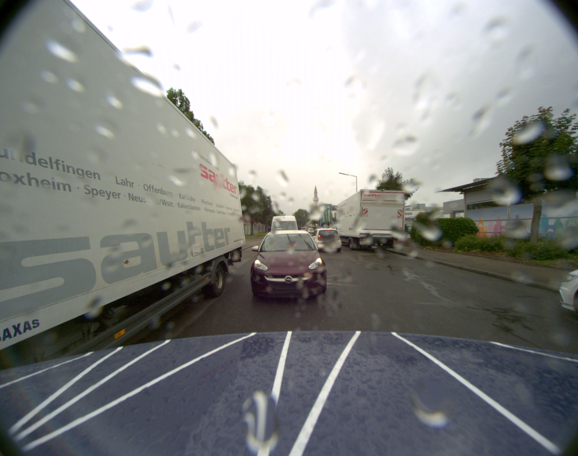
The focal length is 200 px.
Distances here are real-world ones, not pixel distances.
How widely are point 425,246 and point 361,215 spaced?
6318 millimetres

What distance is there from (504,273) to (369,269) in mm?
4310

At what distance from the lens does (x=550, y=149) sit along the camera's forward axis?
27.8 feet

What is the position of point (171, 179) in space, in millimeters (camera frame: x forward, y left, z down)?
(3127, 1829, -785)

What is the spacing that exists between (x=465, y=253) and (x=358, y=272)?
780 centimetres

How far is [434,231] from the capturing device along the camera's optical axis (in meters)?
13.6

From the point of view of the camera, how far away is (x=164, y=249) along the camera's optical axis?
108 inches

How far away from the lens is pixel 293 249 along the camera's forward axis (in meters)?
6.21

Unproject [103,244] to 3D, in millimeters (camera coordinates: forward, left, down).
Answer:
(1893, 1739, 131)

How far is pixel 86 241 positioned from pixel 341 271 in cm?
709

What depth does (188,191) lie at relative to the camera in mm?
3572

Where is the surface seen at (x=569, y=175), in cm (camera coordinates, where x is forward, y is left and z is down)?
(800, -1101, -216)

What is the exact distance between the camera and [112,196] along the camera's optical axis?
202 cm

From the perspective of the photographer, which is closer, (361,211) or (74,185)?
(74,185)

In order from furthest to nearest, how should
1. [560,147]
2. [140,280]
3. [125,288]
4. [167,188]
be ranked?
[560,147] → [167,188] → [140,280] → [125,288]

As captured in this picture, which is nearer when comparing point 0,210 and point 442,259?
point 0,210

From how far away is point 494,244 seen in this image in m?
10.2

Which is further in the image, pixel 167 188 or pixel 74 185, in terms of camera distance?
pixel 167 188

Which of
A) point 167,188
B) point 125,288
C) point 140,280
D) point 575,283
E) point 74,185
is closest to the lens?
point 74,185

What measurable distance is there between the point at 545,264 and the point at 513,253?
1104 millimetres

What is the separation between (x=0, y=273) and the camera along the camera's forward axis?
3.99 feet

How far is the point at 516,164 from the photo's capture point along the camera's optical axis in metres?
9.09

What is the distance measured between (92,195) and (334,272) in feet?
22.2
